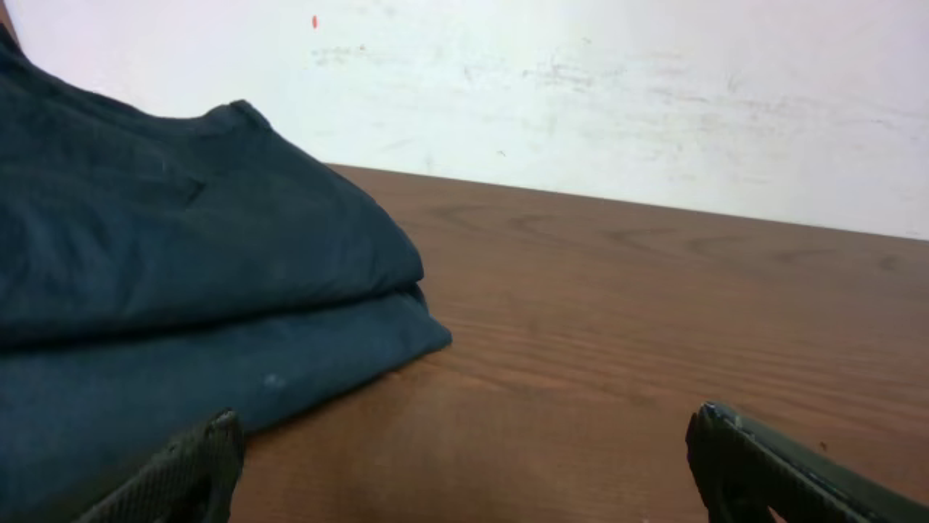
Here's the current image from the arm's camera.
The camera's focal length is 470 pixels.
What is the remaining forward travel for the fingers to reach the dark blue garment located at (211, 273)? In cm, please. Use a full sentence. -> Along the tool axis, the dark blue garment located at (211, 273) sits beyond the tool tip by 12.5 cm.
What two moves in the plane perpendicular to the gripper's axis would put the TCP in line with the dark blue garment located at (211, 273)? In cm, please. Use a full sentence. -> The alignment correction needed for the dark blue garment located at (211, 273) in the gripper's frame is 12.1 cm to the left and 3.0 cm down.
